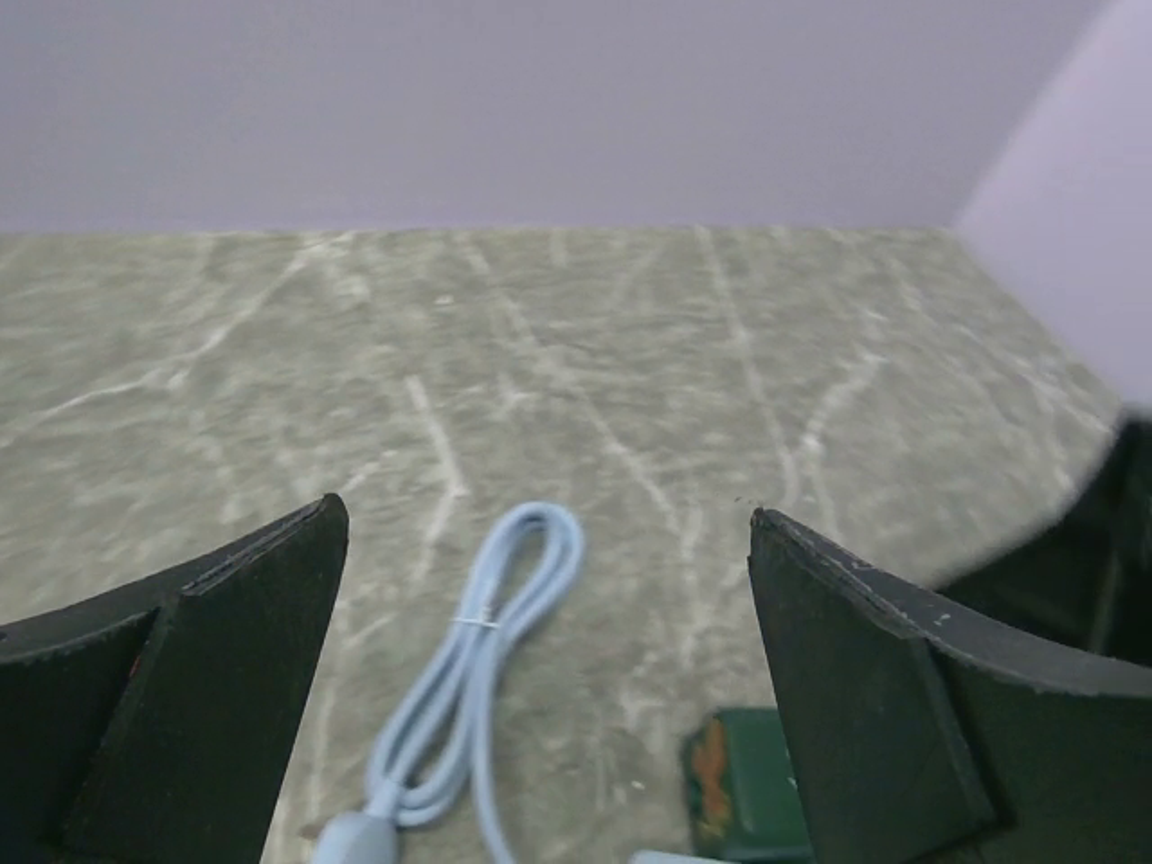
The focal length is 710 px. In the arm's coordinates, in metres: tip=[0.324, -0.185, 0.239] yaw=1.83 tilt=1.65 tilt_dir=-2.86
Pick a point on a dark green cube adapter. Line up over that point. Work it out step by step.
Dark green cube adapter: pixel (746, 810)
Going straight down, the gripper lands at: (446, 812)
Offset right in the image ≈ 0.117 m
Offset up in the image ≈ -0.001 m
Image right, in the arm's axes = (cos(yaw), sin(yaw)) = (cos(1.83), sin(1.83)) = (-0.256, 0.967)
Image up, in the arm's axes = (-sin(yaw), cos(yaw)) = (-0.967, -0.256)
Move = offset right × image right + offset up × image up = 0.117 × (-0.256, 0.967) + (-0.001) × (-0.967, -0.256) = (-0.029, 0.113) m
New position = tip + move = (0.324, -0.185) + (-0.029, 0.113) = (0.295, -0.072) m
Length of the move = √((-0.029)² + 0.113²) = 0.117 m
Lined up to begin with (within 0.02 m)? 0.117 ≥ 0.02, so no
